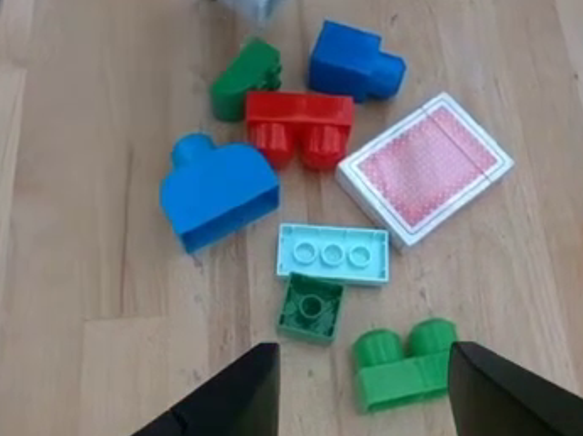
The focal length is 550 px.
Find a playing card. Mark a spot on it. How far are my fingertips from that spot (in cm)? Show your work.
Where the fingertips would meet: at (363, 363), depth ≈ 10.9 cm
Playing card: at (433, 159), depth ≈ 33.3 cm
Ahead = object depth - fingertip depth = 33.3 - 10.9 = 22.4 cm
Right of the fingertips ≈ 6.5 cm
Down from the fingertips ≈ -8.6 cm
Total distance = sqrt(ahead^2 + right^2 + down^2) = sqrt(22.4^2 + 6.5^2 + (-8.6)^2) = 24.9 cm
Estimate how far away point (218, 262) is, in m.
0.321
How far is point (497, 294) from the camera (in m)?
0.327
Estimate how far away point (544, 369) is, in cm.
31.5
